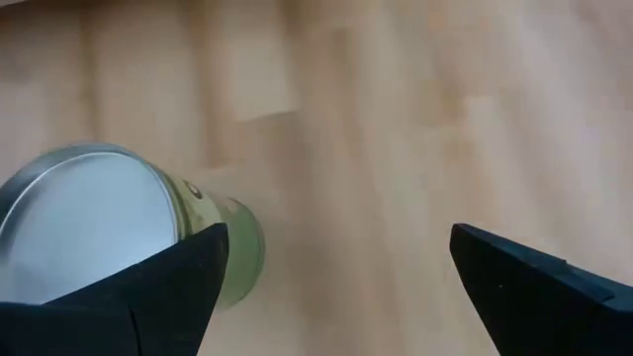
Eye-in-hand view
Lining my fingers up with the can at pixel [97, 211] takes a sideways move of 3 in left.
